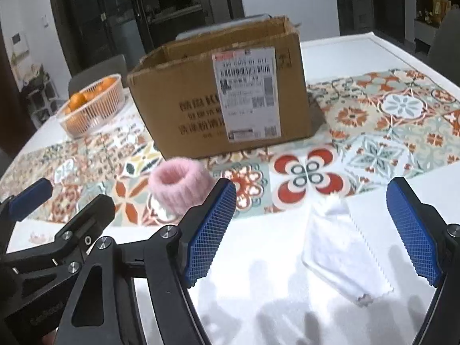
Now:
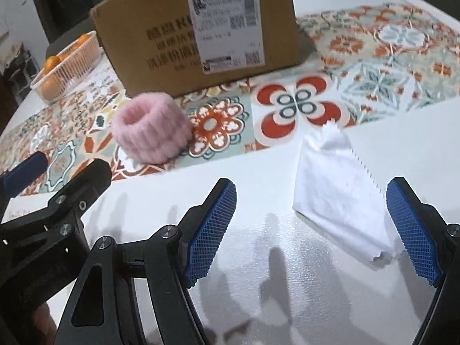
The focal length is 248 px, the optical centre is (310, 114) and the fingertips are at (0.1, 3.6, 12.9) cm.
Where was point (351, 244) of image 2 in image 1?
[345, 288]
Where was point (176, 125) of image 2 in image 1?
[207, 187]
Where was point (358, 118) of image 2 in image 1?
[357, 188]
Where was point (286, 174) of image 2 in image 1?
[296, 234]
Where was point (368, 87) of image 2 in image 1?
[368, 160]
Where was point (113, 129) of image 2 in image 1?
[150, 184]
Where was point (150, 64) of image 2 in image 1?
[181, 130]
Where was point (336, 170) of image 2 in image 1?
[336, 232]
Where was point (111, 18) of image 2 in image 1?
[147, 87]
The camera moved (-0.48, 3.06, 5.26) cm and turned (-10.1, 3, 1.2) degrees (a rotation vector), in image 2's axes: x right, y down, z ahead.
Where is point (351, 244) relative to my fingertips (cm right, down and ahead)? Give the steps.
Match in image 1: (345, 288)
Lens distortion: too large to triangulate
Depth ≈ 13.5 cm
Right of the camera ≈ 2.5 cm
Down from the camera ≈ 8.0 cm
Offset = (right, down, depth) - fingertips = (2.5, 8.0, 13.5) - (0.1, 3.6, 12.9) = (2.4, 4.4, 0.6) cm
Would closing now pinch that exact spot? no
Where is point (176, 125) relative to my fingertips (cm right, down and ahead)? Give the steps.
Match in image 1: (207, 187)
Lens distortion: too large to triangulate
Depth ≈ 20.2 cm
Right of the camera ≈ -12.2 cm
Down from the camera ≈ 1.0 cm
Offset = (right, down, depth) - fingertips = (-12.2, 1.0, 20.2) - (0.1, 3.6, 12.9) = (-12.3, -2.6, 7.3) cm
Would closing now pinch that exact spot? no
